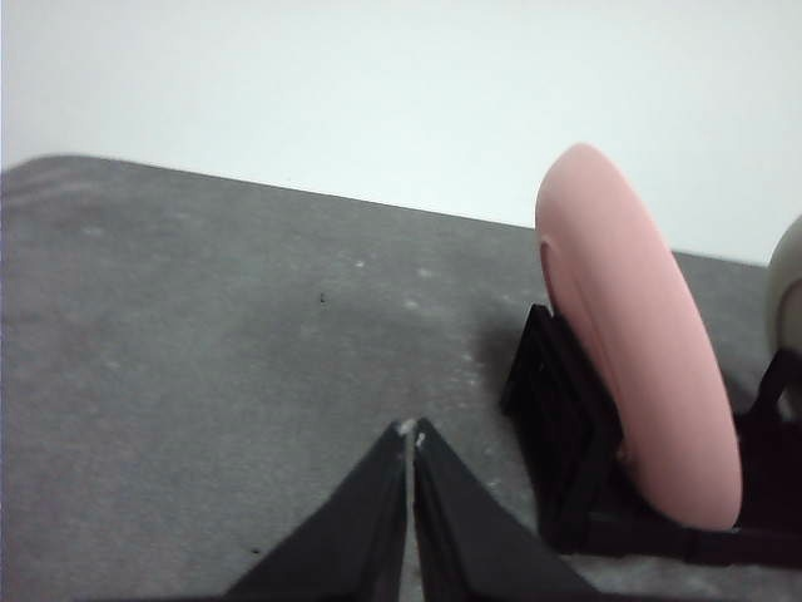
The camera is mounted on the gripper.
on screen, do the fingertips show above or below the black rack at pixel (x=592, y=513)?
above
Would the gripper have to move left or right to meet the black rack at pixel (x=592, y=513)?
right
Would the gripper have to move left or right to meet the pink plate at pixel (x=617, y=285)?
right
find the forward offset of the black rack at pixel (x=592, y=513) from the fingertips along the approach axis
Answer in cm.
12.2
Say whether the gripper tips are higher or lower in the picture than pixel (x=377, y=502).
higher
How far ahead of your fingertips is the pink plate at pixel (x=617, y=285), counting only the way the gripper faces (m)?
0.110
